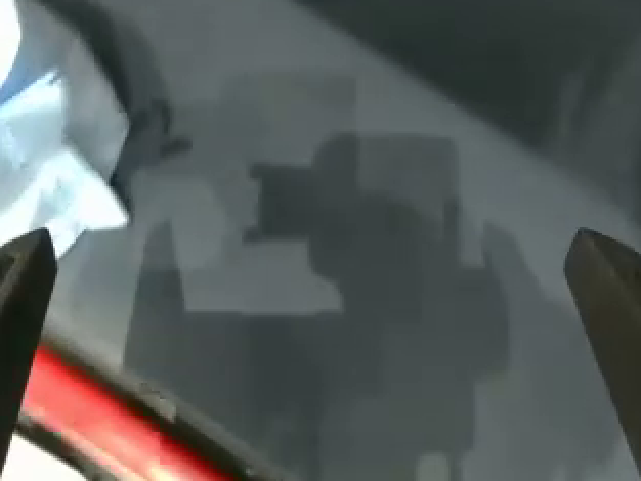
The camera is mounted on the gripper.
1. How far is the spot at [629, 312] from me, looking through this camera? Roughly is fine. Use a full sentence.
Looking through the camera, the spot at [629, 312] is about 110 millimeters away.
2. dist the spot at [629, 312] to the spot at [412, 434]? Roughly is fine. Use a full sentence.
The distance separating the spot at [629, 312] and the spot at [412, 434] is roughly 111 millimeters.
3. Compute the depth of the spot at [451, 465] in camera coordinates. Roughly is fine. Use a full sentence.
The distance between the lens and the spot at [451, 465] is 207 millimeters.
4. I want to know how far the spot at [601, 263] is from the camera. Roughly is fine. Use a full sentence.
Measured from the camera, the spot at [601, 263] is 120 millimeters away.
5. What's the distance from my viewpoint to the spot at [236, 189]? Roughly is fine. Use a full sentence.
From the viewpoint of this photo, the spot at [236, 189] is 220 millimeters away.
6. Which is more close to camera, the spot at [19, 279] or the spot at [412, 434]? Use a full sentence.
For the spot at [19, 279] versus the spot at [412, 434], closer to the camera is the spot at [19, 279].
